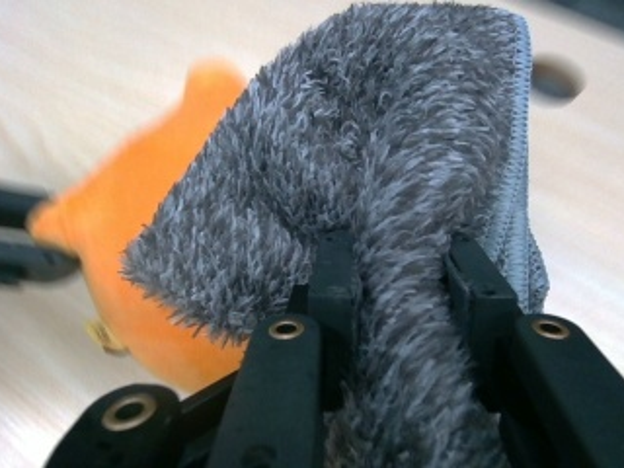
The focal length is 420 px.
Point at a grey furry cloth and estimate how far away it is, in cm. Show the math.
Pixel: (365, 143)
Edges: (141, 234), (529, 234)
Size in pixels = 529 - 141 = 388 px
Actual size ≈ 10.8 cm
Depth = focal length × actual size / size in pixels = 420 × 10.8 / 388 = 11.7 cm
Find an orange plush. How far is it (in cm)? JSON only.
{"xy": [86, 223], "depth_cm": 15.7}
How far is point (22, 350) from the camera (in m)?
0.219
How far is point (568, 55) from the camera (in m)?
0.341
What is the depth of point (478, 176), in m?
0.101
